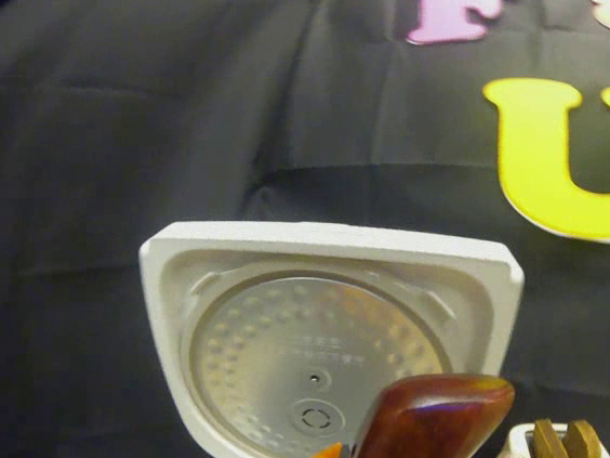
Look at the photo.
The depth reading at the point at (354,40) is 30 inches.
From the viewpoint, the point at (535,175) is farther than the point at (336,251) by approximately 11 inches.
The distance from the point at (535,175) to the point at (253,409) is 20 inches.
